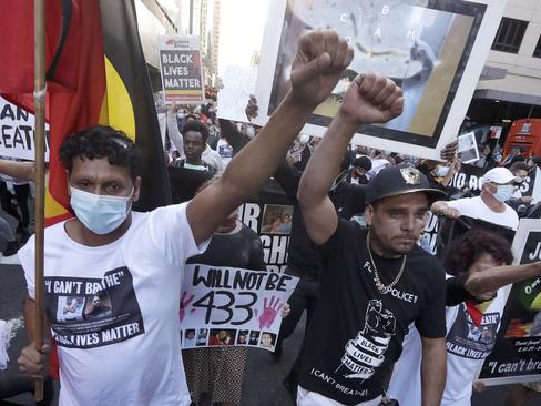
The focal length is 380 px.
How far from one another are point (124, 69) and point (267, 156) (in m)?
1.25

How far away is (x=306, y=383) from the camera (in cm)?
190

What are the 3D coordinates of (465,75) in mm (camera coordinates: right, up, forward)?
(1041, 679, 1966)

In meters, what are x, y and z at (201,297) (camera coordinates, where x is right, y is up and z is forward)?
(-0.42, -0.57, 2.31)

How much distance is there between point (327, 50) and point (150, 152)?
4.70 ft

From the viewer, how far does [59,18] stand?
5.67ft

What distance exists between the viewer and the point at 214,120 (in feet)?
49.9

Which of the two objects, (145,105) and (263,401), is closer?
(145,105)

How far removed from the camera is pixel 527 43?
79.8 feet

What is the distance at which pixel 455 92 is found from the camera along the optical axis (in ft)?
6.60

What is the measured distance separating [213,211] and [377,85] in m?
0.73

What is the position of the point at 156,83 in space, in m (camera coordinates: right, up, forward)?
(-4.28, 4.52, 14.57)

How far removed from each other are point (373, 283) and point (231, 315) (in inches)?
40.2

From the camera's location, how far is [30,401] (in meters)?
2.96

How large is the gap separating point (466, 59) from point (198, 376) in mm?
2687

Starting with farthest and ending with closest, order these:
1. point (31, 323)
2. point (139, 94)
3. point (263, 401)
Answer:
point (263, 401) → point (139, 94) → point (31, 323)

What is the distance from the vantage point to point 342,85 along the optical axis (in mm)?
2127

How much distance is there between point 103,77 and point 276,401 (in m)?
2.76

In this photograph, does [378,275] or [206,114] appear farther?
[206,114]

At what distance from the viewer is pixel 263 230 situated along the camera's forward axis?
4.03 meters

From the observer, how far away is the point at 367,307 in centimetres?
177

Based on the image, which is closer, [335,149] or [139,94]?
[335,149]

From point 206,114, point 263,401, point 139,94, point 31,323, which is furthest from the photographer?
point 206,114
